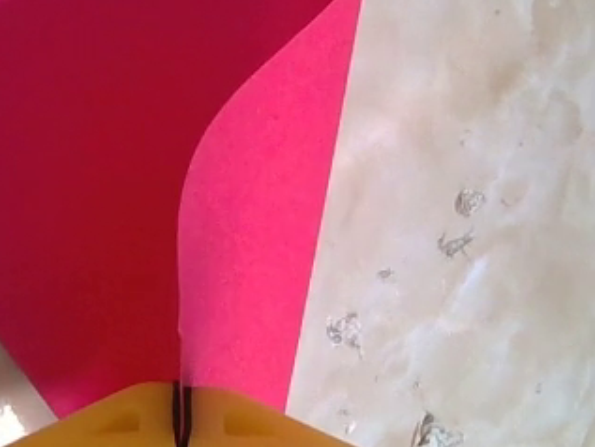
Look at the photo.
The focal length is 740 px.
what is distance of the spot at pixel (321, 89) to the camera 5.9in
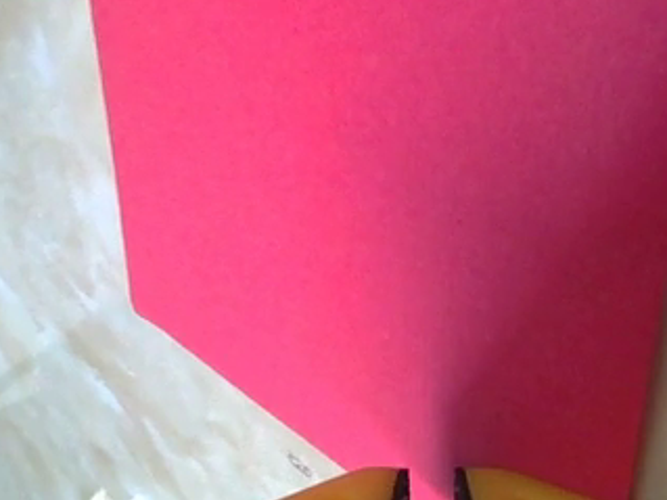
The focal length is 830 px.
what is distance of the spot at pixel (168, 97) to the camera 4.6in
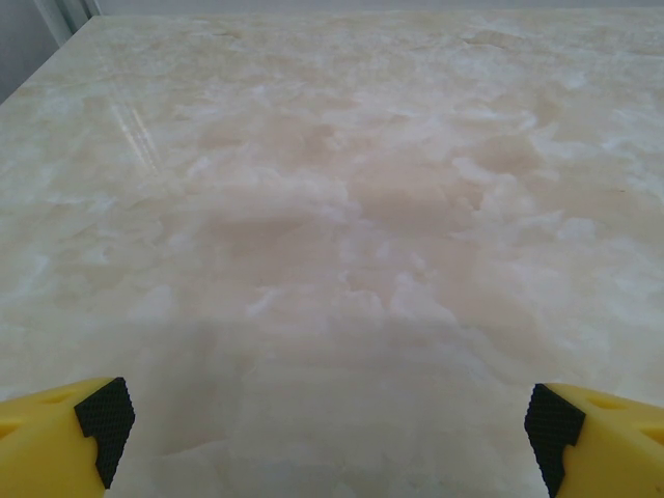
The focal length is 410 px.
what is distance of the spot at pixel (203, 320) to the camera 7.0in
